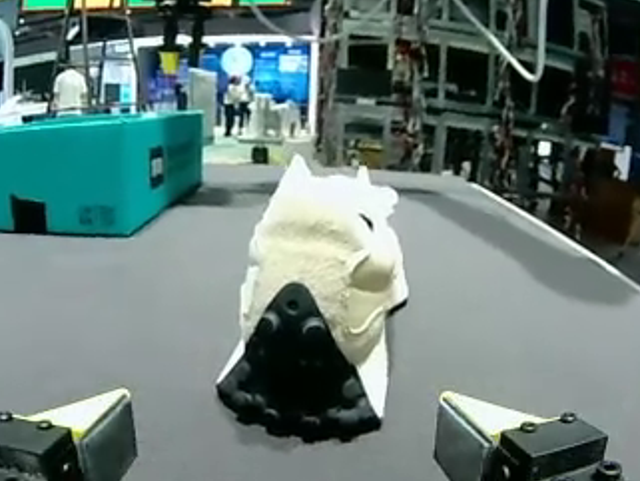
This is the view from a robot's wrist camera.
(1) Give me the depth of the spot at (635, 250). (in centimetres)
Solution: 273.9 cm
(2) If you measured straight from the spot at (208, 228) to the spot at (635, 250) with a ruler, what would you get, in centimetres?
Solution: 350.1 cm
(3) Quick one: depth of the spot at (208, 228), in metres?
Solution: 0.524 m
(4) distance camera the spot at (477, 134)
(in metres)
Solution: 2.492 m
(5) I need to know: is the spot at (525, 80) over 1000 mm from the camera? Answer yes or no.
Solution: Yes
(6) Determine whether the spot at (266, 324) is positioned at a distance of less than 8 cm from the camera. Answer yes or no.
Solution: No
